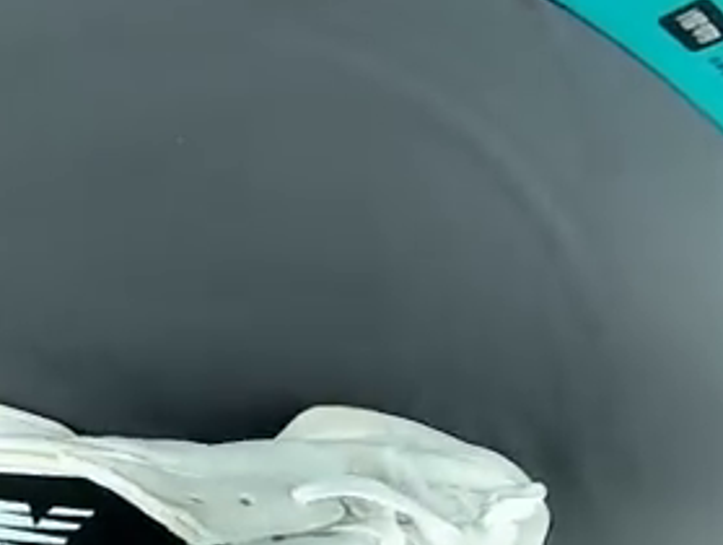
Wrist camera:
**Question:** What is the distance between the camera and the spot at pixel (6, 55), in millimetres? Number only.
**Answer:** 199

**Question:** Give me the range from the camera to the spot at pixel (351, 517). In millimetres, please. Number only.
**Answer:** 145

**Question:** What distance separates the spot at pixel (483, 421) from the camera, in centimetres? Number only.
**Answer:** 27.4

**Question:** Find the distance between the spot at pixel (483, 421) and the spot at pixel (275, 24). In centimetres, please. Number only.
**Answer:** 23.0

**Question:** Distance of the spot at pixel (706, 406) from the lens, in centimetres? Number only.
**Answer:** 39.2

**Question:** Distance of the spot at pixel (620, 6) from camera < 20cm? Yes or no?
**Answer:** No

